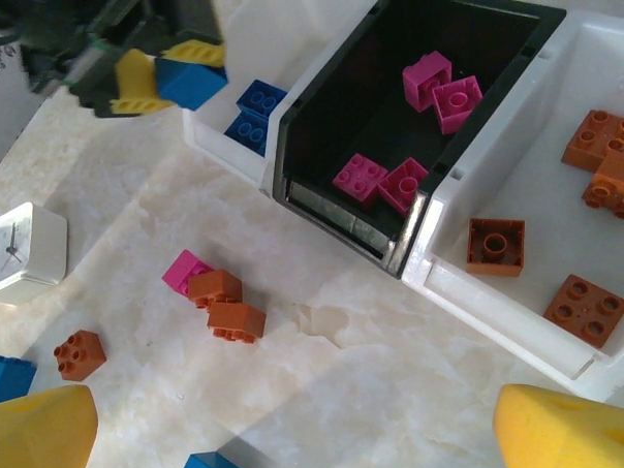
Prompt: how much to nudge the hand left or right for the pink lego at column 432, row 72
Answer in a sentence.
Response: The side offset from the fingertips to the pink lego at column 432, row 72 works out to 106 mm to the right.

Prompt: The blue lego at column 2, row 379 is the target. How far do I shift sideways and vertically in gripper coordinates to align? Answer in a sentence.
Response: To center the blue lego at column 2, row 379 on the tool axis, the gripper moves 257 mm to the left and 183 mm down.

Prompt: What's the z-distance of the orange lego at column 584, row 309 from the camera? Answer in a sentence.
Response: The camera sees the orange lego at column 584, row 309 at a depth of 226 mm.

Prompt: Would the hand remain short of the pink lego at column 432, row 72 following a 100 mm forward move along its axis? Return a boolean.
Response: true

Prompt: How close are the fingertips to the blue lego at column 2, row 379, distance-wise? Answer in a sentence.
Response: The blue lego at column 2, row 379 is located 375 mm from the end effector's fingertips.

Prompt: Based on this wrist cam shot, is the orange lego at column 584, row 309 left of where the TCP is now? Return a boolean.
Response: false

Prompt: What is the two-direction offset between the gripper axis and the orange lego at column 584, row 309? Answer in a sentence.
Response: The alignment correction needed for the orange lego at column 584, row 309 in the end effector's frame is 163 mm to the right and 55 mm down.

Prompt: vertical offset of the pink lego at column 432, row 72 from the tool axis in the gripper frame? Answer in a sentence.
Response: Aligning the fingers with the pink lego at column 432, row 72, as seen in the wrist camera, takes a vertical move of 62 mm up.

